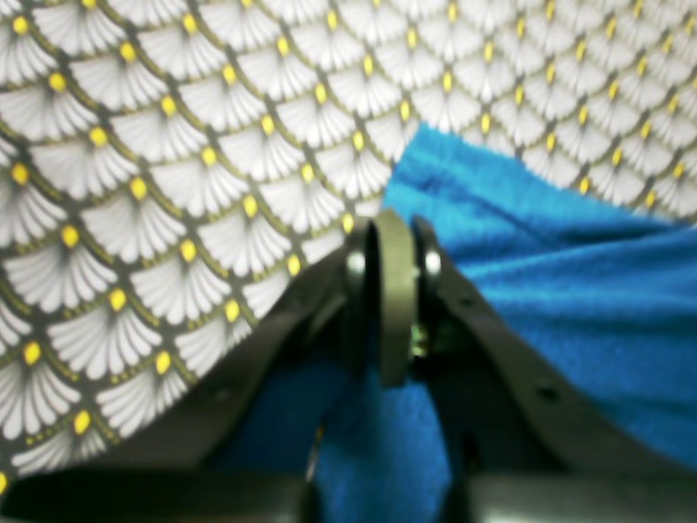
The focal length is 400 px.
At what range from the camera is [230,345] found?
0.144 metres

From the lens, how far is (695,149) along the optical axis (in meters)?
0.196

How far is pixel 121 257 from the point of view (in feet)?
0.484

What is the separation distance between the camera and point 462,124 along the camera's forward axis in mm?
179

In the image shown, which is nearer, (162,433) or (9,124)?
(162,433)

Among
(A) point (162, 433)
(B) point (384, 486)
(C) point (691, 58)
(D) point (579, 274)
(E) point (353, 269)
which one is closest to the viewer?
(A) point (162, 433)

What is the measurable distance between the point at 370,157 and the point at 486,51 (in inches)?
3.38

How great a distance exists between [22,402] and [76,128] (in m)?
0.098

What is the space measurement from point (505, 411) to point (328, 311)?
0.136ft

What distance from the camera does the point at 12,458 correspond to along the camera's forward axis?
0.425 ft

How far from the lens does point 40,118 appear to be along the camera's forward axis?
15.7 centimetres

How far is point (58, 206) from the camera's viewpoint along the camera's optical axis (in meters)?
0.149

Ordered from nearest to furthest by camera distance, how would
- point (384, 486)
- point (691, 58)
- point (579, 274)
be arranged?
point (384, 486), point (579, 274), point (691, 58)

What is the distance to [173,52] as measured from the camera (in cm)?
17.0

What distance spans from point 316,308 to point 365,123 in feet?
0.370

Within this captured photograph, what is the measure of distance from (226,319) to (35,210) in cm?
7.7

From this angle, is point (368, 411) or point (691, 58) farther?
point (691, 58)

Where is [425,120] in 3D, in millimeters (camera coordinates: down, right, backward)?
(-64, 35, -177)

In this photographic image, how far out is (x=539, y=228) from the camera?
6.60 inches

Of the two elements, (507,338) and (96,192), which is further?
(96,192)

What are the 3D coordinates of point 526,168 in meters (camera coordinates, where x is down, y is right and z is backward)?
(-0.043, 0.082, -0.176)

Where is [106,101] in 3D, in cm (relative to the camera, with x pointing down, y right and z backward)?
(-6.2, -9.3, -16.1)

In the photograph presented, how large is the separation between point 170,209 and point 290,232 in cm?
4.5
